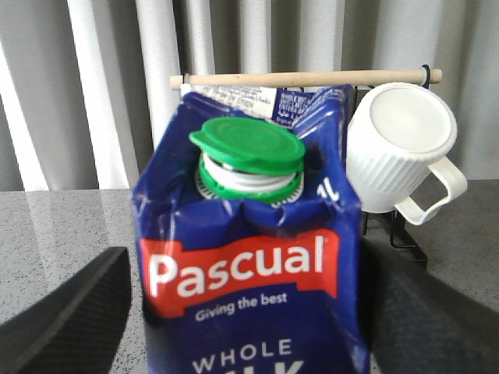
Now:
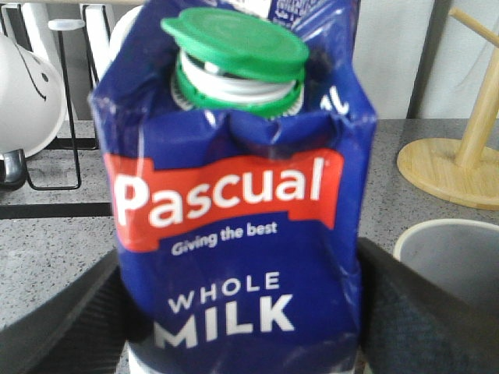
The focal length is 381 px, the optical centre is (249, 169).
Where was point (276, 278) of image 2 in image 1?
moved
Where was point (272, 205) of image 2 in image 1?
moved
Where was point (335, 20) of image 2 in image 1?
moved
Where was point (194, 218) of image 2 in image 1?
moved
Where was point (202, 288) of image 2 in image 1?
moved
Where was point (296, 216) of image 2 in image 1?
moved
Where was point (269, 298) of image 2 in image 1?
moved
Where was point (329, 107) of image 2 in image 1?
moved
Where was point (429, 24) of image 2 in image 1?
out of view
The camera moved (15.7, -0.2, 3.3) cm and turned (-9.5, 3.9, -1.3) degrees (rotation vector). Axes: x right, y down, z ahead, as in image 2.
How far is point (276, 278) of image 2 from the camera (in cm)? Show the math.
In image 1: it moved, so can't triangulate
Estimated depth ≈ 8.4 cm
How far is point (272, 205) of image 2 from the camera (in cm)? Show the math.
In image 1: it moved, so can't triangulate
Estimated depth ≈ 7.9 cm
